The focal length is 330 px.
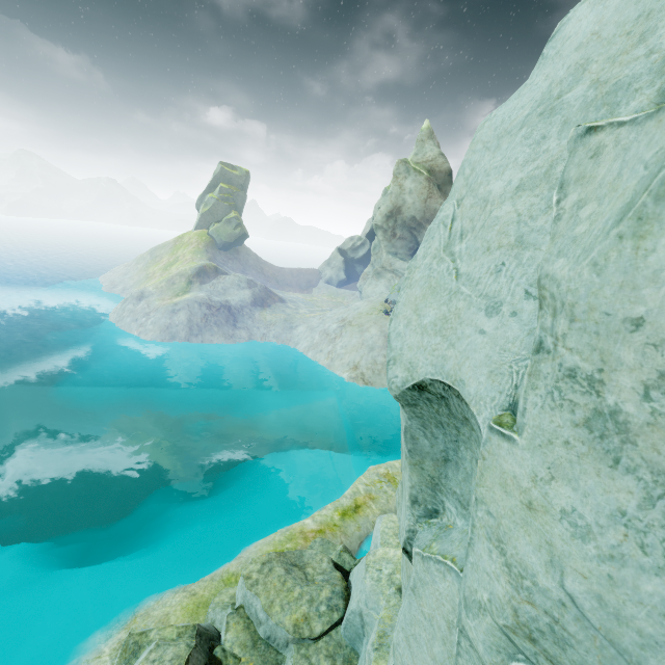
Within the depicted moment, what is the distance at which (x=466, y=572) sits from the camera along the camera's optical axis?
1232 millimetres

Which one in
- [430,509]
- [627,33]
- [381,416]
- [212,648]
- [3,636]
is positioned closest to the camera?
[627,33]

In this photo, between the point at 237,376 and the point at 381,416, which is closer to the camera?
the point at 381,416

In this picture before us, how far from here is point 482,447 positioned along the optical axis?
3.80ft

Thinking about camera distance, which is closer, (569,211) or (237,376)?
(569,211)

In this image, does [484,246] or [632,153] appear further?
[484,246]

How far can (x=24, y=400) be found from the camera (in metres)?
35.4

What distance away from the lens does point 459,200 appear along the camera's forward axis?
2031mm

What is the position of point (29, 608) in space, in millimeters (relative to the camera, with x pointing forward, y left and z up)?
(13117, 11949, -10883)

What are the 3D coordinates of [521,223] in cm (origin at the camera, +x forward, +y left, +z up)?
(143, -81, 47)

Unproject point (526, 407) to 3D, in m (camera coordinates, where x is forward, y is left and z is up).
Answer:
(1.00, -0.58, -0.23)

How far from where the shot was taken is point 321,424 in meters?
33.5

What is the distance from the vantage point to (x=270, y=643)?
9289 millimetres

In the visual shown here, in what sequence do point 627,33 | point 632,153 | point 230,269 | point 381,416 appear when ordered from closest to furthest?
point 632,153, point 627,33, point 381,416, point 230,269

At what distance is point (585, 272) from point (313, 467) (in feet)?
81.9

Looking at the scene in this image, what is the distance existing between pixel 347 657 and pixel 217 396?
3018cm

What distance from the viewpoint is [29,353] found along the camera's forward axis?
1702 inches

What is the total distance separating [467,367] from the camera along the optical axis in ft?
4.67

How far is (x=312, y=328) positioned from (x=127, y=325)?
23888 millimetres

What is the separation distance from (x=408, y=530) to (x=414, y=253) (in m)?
53.4

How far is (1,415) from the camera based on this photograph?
33.9 m

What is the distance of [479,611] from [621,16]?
2187mm

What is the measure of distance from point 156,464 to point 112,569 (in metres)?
16.1
